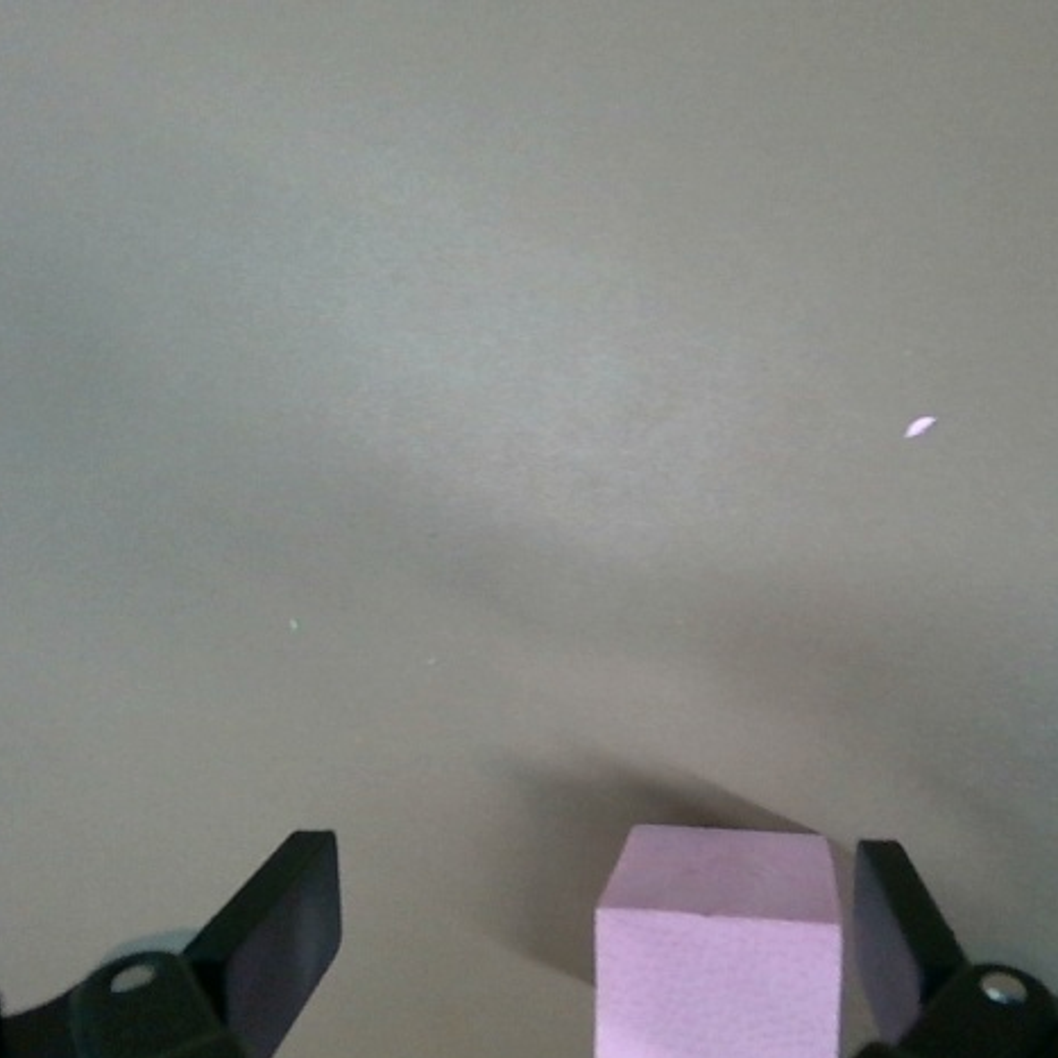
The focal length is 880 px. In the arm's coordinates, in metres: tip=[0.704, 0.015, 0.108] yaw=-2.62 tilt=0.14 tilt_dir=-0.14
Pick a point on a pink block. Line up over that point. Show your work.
Pink block: at (719, 923)
Going straight down, the gripper lands at: (660, 750)
Gap right in the picture ≈ 0.020 m
Gap up in the picture ≈ -0.028 m
Picture right, in the arm's axes = (cos(yaw), sin(yaw)) = (cos(-2.62), sin(-2.62)) = (-0.867, -0.498)
Picture up, in the arm's axes = (-sin(yaw), cos(yaw)) = (0.498, -0.867)
Move = gap right × picture right + gap up × picture up = 0.020 × (-0.867, -0.498) + (-0.028) × (0.498, -0.867) = (-0.031, 0.014) m
New position = tip + move = (0.704, 0.015) + (-0.031, 0.014) = (0.673, 0.029) m
Distance to move = √((-0.031)² + 0.014²) = 0.034 m
Lined up before the move (within 0.02 m)? 0.034 ≥ 0.02, so no
